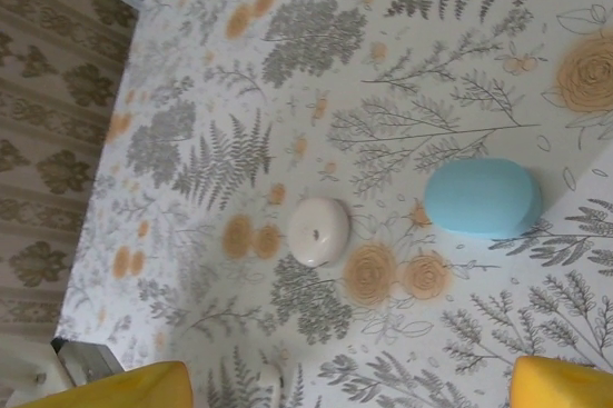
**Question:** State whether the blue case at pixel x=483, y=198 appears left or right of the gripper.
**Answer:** I'd say right.

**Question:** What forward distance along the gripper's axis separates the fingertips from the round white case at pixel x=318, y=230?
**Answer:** The round white case at pixel x=318, y=230 is 19.1 centimeters ahead.

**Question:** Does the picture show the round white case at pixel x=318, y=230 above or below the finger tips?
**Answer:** In the picture, the round white case at pixel x=318, y=230 is above the finger tips.

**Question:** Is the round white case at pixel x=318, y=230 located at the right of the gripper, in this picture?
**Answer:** No

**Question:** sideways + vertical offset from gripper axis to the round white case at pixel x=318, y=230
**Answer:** To line the gripper up with the round white case at pixel x=318, y=230 in its own frame, it should move 1.8 centimeters to the left and 6.1 centimeters down.

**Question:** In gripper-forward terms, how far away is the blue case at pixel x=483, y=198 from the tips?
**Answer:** That'd be 13.2 centimeters.

